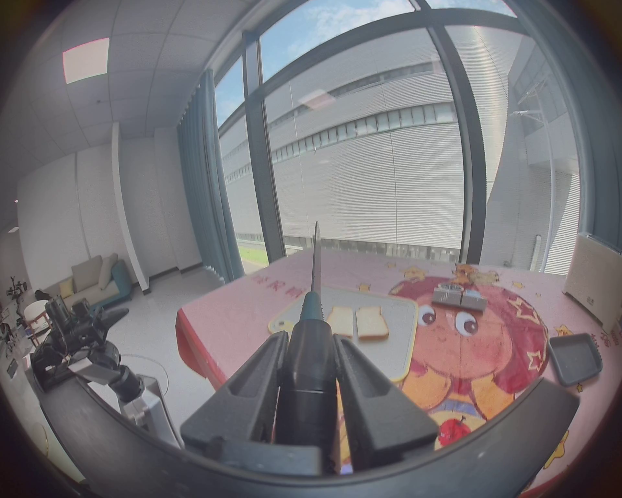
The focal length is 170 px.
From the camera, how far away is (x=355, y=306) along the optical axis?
336mm

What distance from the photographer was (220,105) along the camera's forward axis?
1399 mm

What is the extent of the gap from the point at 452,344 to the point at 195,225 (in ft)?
10.377

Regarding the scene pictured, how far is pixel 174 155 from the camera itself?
87.65 inches

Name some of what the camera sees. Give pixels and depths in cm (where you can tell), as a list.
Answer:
- small dark square tray (575, 358)
- blade (316, 260)
- bread (372, 323): 26.5 cm

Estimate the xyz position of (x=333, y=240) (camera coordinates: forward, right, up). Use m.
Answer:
(1.212, 0.169, 0.069)

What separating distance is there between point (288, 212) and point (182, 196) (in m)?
2.500

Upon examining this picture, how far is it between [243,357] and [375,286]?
323 mm

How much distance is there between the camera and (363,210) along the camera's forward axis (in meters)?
0.990

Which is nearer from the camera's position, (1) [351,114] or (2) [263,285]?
(2) [263,285]

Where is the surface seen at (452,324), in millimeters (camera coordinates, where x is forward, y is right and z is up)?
(231, 250, -131)

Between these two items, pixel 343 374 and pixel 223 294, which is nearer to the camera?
pixel 343 374

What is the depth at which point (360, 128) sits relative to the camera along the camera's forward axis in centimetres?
81.8

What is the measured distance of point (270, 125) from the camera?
47.85 inches

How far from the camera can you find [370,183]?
0.906m

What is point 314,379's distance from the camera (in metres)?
0.061

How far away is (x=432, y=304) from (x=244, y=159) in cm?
182.2

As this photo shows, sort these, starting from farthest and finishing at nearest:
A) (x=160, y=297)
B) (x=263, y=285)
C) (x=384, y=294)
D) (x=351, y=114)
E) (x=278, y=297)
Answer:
(x=160, y=297), (x=351, y=114), (x=263, y=285), (x=278, y=297), (x=384, y=294)
